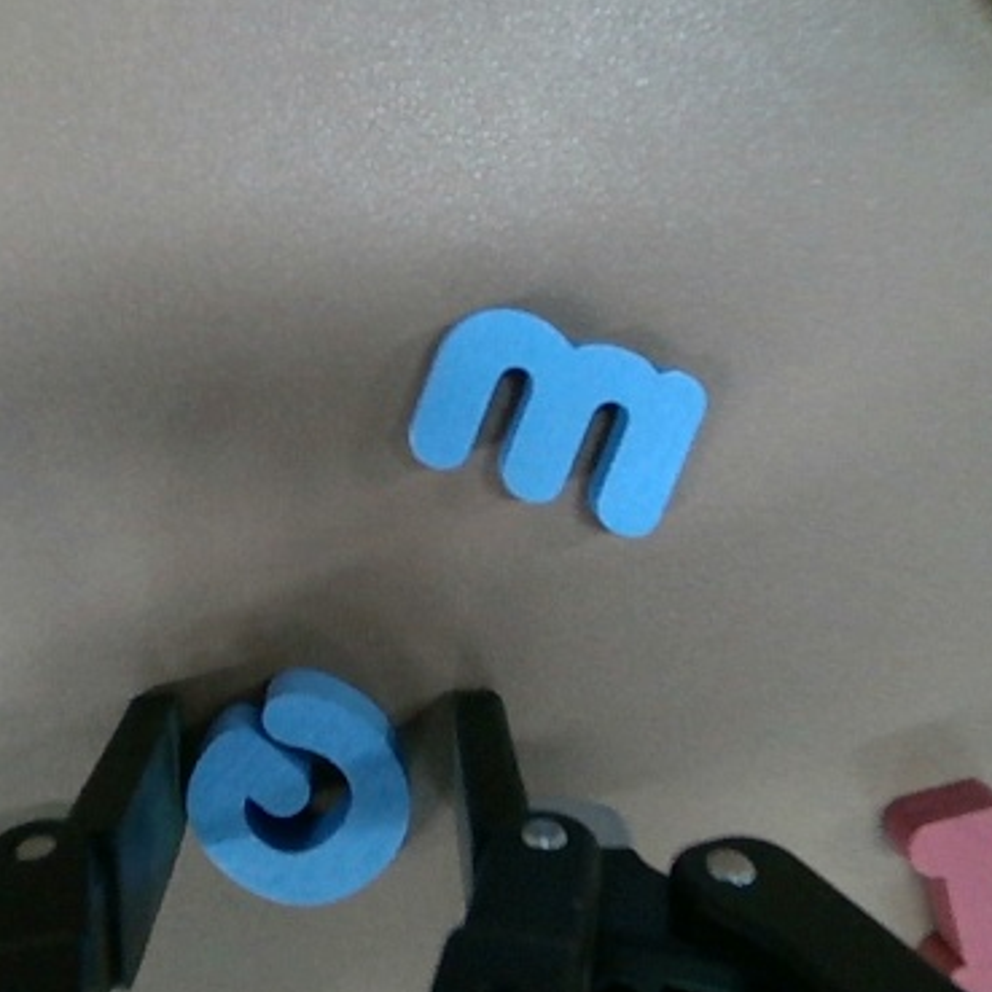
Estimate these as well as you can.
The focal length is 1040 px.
Q: To grasp the blue curled letter at column 305, row 856, what opening width is needed, in millimeters? Number only.
A: 33
Q: What distance separates the blue curled letter at column 305, row 856 from the camera, in millimeters? Number only.
A: 149
